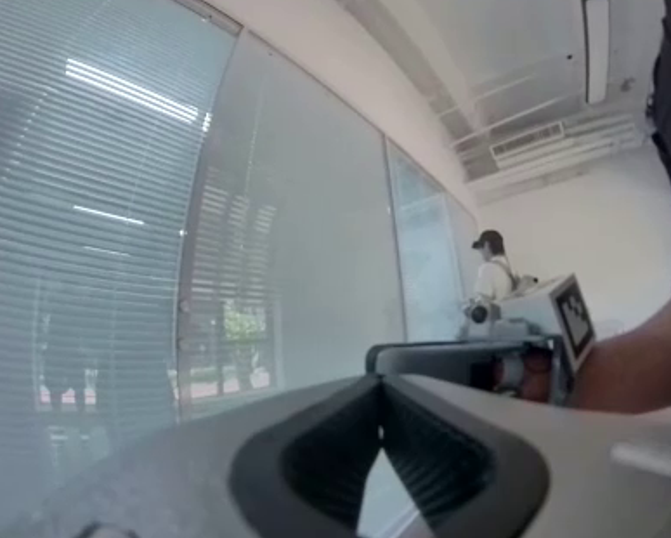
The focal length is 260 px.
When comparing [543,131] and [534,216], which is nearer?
[543,131]

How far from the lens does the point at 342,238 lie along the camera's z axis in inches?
40.00

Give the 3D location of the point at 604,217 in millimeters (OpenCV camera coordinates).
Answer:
(2712, -478, 1839)

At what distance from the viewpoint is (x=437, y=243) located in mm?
1666

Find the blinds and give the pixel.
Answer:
(13,259)

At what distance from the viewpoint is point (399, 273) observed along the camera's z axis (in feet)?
4.126

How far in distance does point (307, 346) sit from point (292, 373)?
0.325ft

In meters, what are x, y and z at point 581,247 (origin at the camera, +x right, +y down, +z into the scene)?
(2.478, -0.180, 1.990)

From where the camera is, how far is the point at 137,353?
1.672 ft

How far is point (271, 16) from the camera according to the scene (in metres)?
0.874

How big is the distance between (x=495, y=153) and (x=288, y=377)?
2647 mm

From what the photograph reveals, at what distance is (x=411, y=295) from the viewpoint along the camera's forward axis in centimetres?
130.6

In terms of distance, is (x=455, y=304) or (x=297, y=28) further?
(x=455, y=304)

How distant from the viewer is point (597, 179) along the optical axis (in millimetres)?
1898

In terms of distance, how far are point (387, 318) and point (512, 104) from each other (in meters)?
2.483

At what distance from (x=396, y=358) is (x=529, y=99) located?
117.91 inches

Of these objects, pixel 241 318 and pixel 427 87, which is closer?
pixel 241 318

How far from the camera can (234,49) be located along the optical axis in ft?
2.475
